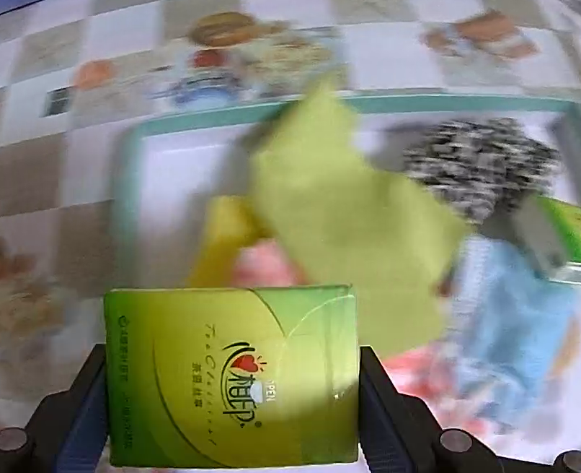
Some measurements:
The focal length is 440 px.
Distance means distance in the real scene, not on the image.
Measured point to point, the point at <387, 346> and the point at <312, 385> are 0.073 m apart.
Measured point to point, the point at <143, 253> and the point at <184, 345> are 0.150 m apart.
Measured point to point, the point at <485, 377> and the point at <574, 313> are 0.087 m apart.
In this image, the depth of the point at <485, 377> is roughly 0.185 m.
In this photo, of the point at <184, 345> and the point at <143, 253>, the more distant one is the point at <143, 253>.
From where the picture was taken, the point at <312, 385> is about 0.100 m away.
